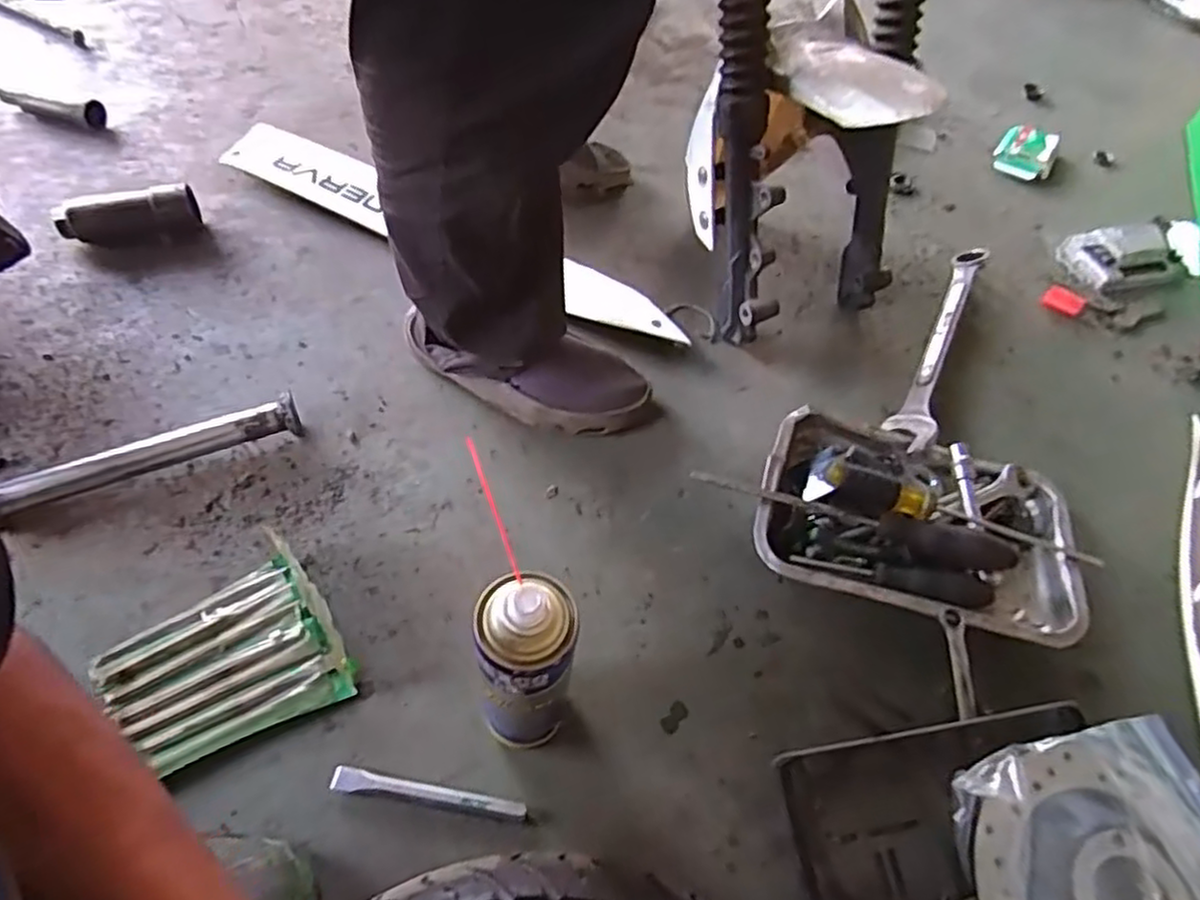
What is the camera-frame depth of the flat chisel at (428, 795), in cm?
53.7
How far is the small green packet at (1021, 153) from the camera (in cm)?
112.5
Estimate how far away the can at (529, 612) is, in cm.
49.2
